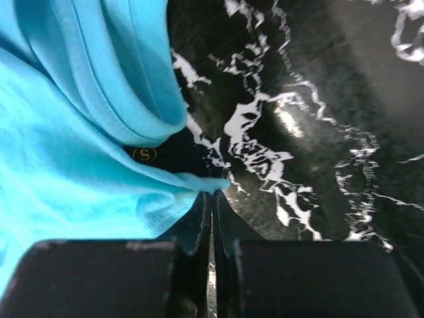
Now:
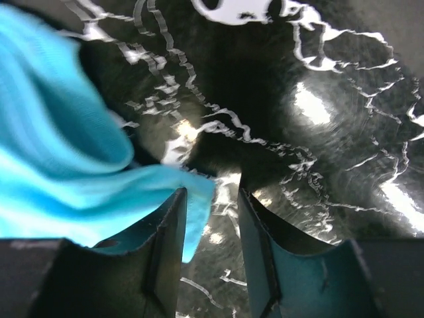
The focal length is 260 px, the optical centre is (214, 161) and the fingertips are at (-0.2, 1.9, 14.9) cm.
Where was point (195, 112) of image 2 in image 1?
[279, 79]
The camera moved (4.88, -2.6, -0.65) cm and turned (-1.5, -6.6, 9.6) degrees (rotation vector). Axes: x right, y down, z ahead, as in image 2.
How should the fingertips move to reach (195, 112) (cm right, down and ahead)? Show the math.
In image 1: (279, 79)
Lens distortion: small
With the camera's turn undone = (279, 79) rotated by (1.5, 6.6, -9.6) degrees = (296, 56)
Parallax in x = 296 − 195 = 101 px
Pixels from centre = 296 − 214 = 82 px
Depth = (focal length × move right − pixels from centre × move ahead) / parallax = (260 × 4.88 − 82 × (-0.65)) / 101 = (1268.8 − (-53.3)) / 101 = 1322.1 / 101 = 13.1 cm
Right of the camera = (x − centre x) × depth / focal length = (195 − 214) × 13.1 / 260 = -1.0 cm
Down from the camera = (y − centre y) × depth / focal length = (112 − 161) × 13.1 / 260 = -2.5 cm
From the fingertips = (right, down, depth) − fingertips = (-1.0, -2.5, 13.1) − (-0.2, 1.9, 14.9) = (-0.8, -4.4, -1.8) cm
If I closed now, would that point be between the fingertips? no
